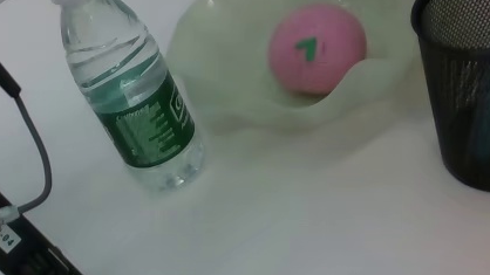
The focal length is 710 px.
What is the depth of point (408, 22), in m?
0.529
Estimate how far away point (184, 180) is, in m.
0.518
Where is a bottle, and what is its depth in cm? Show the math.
Pixel: (117, 63)
Endpoints: (82, 92), (157, 47)
Span in the image = sqrt((157 - 82)^2 + (92 - 47)^2) = 87 px
Physical span: about 5.8 cm
Depth = focal length * physical span / span in the image = 710 * 5.8 / 87 = 47.3 cm
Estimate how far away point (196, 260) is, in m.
0.464
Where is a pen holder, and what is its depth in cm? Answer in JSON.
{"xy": [456, 13], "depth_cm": 40.2}
